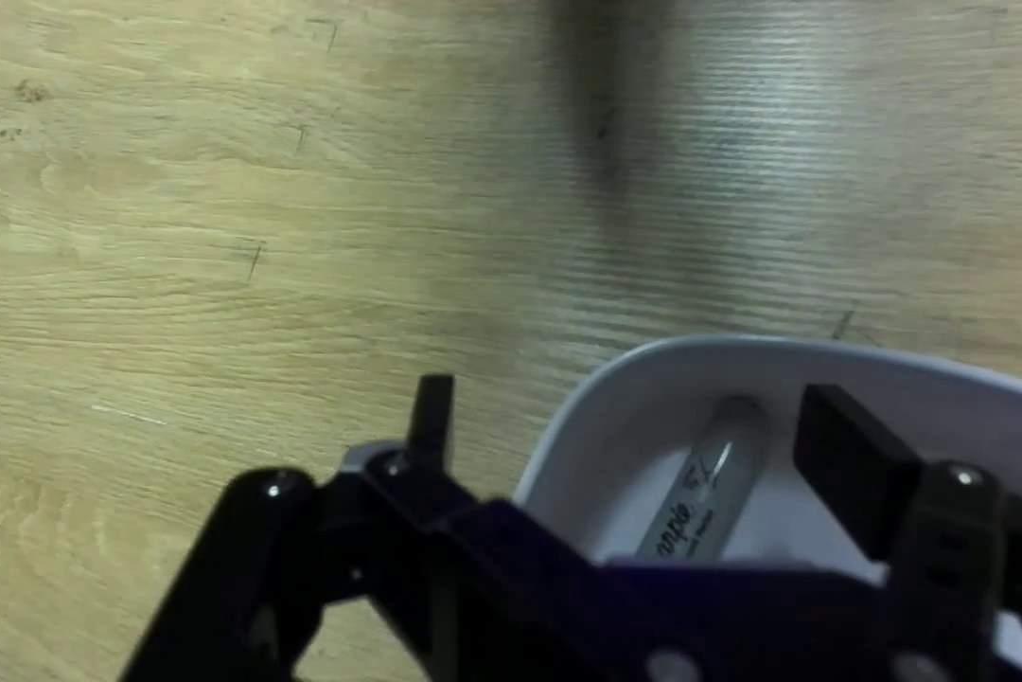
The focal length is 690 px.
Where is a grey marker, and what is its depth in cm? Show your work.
Pixel: (702, 492)
Endpoints: (679, 471), (743, 504)
Size in the image = √((743 − 679)² + (504 − 471)²) = 72 px
Physical size ≈ 2.1 cm
Distance from the camera = focal length × physical size / size in the image = 690 × 2.1 / 72 = 20.1 cm
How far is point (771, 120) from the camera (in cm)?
26.2
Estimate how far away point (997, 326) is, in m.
0.222
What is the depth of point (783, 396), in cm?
20.0
